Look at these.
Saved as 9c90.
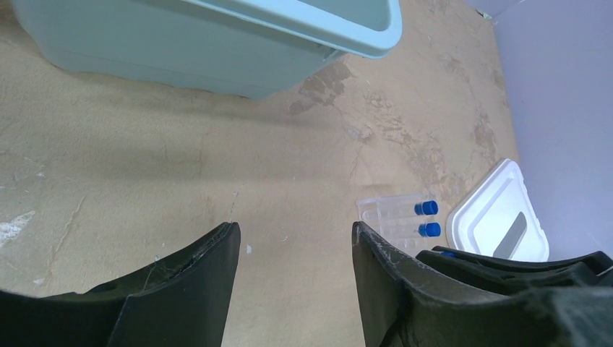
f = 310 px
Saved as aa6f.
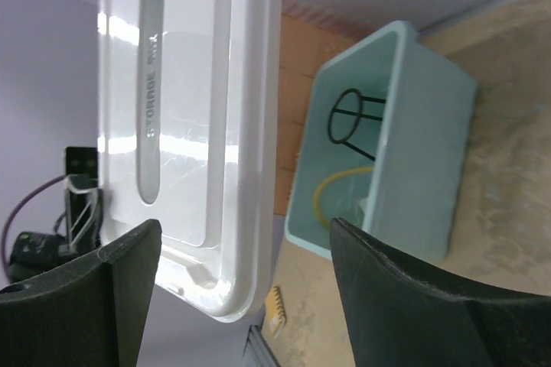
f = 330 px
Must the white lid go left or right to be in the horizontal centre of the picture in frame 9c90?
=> left
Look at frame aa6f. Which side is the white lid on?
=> left
